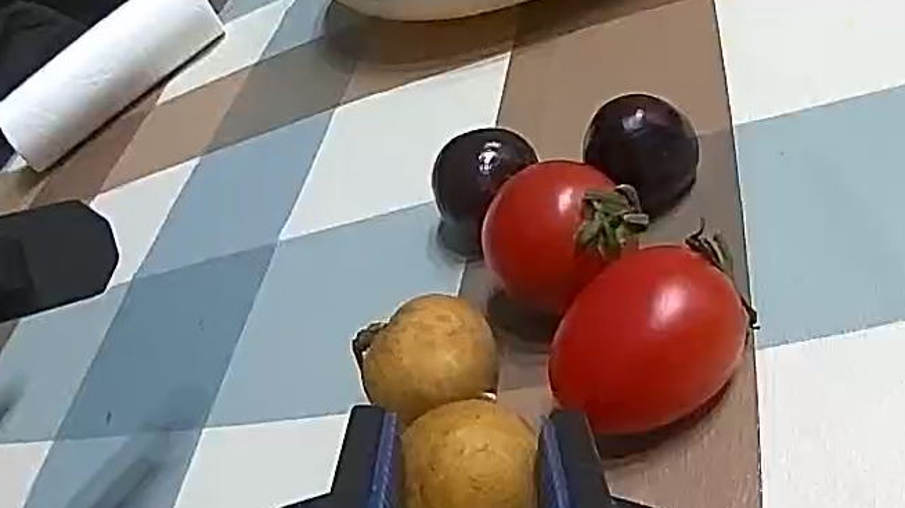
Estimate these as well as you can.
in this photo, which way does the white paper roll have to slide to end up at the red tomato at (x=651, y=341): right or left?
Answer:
Right.
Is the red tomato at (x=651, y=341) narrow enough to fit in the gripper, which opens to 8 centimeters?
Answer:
Yes.
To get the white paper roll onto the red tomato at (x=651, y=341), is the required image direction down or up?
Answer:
Down.
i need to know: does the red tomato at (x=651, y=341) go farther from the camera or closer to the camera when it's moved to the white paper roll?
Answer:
Farther.
